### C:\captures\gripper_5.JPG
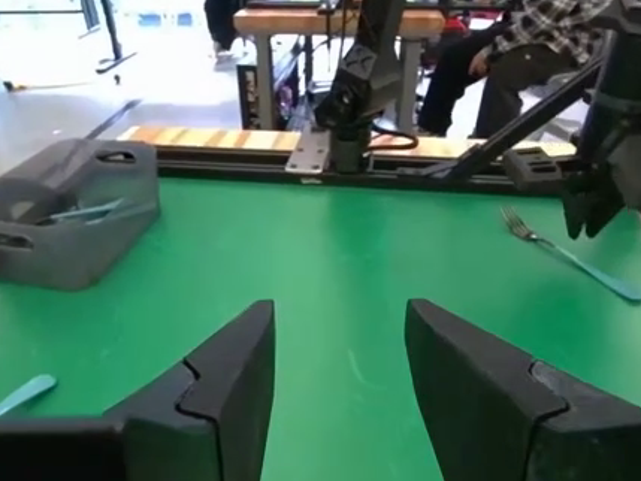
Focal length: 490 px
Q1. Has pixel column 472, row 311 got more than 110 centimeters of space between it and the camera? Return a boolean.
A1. false

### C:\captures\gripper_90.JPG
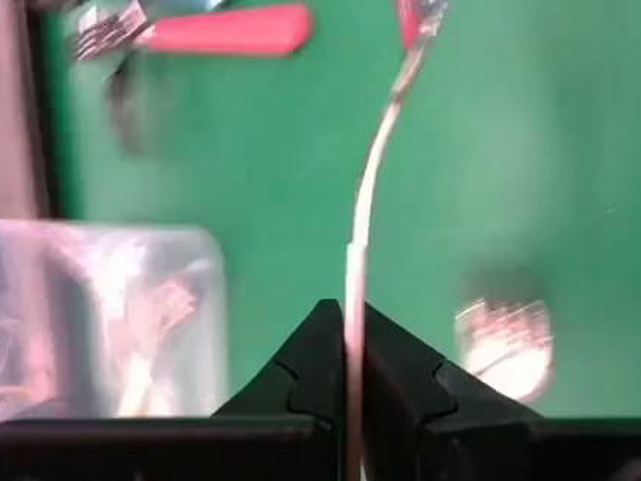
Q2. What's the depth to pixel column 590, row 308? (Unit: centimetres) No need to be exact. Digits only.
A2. 17

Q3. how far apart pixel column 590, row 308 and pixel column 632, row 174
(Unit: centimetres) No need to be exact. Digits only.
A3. 5

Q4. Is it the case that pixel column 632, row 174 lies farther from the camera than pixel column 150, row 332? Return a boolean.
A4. false

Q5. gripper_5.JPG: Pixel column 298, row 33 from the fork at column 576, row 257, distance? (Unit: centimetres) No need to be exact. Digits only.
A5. 160

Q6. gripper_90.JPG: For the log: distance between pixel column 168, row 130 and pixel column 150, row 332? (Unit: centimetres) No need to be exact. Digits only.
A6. 12

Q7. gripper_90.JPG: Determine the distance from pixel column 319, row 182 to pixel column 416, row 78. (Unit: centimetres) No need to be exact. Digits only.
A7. 6

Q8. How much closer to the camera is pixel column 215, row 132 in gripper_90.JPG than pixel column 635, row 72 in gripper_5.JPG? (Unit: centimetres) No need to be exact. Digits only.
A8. 12

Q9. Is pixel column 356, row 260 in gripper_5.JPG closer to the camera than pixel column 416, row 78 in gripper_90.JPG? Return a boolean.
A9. false

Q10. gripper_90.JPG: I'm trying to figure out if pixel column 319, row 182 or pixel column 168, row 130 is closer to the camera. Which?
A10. pixel column 319, row 182

